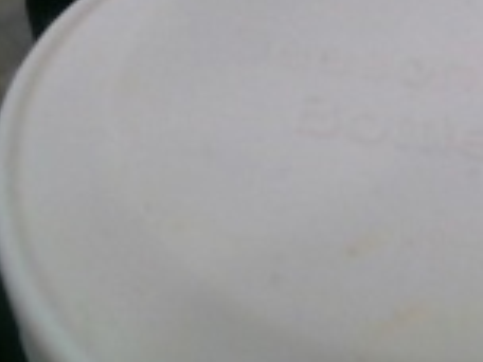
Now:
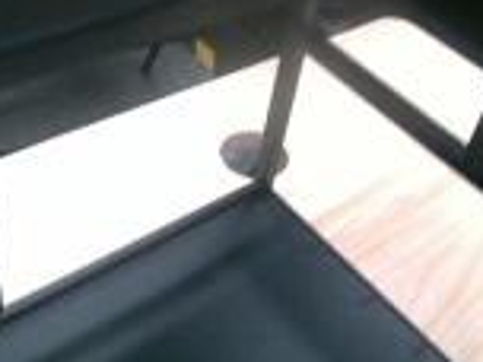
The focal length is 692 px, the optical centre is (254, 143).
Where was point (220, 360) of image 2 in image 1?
out of view
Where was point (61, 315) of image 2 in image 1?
out of view
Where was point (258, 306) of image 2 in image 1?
out of view
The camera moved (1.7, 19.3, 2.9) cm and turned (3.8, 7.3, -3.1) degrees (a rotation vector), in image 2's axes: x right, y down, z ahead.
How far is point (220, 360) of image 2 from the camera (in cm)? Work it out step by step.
Match in image 1: out of view, so can't triangulate
Depth ≈ 34.4 cm
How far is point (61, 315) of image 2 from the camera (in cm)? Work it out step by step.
Match in image 1: out of view, so can't triangulate
Depth ≈ 35.3 cm
